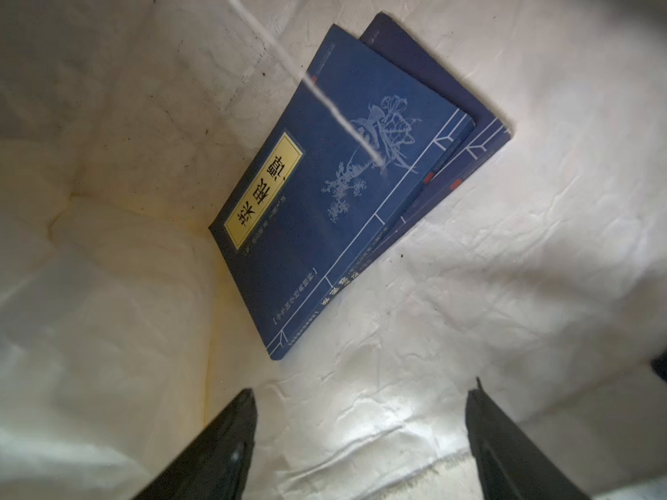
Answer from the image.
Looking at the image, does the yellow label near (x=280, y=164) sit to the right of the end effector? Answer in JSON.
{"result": false}
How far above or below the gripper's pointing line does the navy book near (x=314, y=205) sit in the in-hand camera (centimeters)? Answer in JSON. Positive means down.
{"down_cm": -2.6}
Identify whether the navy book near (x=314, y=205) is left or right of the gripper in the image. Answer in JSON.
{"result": "left"}
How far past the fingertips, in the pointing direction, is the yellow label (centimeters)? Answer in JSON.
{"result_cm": 15.3}
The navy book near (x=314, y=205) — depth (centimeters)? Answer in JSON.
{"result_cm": 19.4}
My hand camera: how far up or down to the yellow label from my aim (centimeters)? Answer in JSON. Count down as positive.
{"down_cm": -4.5}
